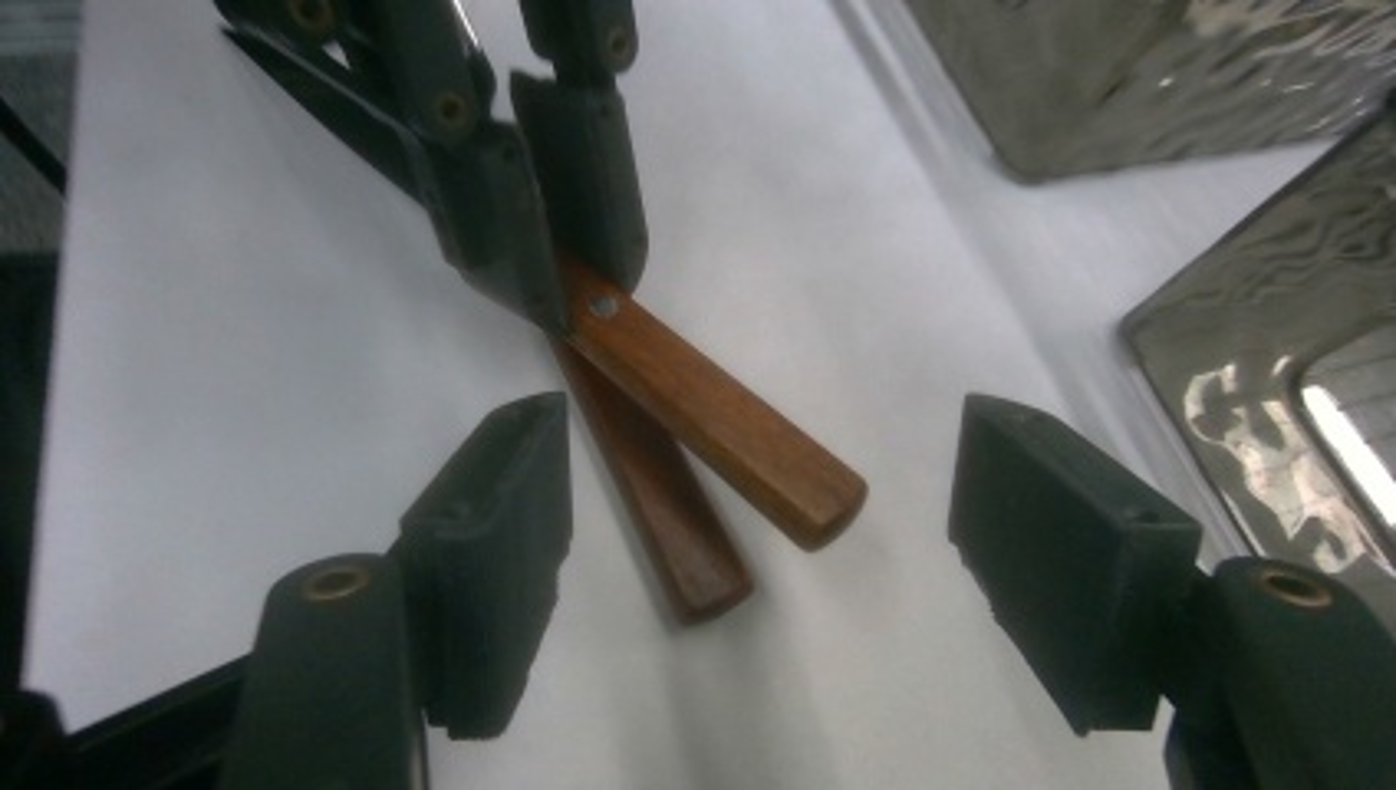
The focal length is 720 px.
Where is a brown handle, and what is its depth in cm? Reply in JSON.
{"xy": [749, 442], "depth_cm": 11.0}
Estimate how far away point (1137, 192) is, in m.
0.220
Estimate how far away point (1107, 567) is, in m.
0.069
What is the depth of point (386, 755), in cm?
4.7
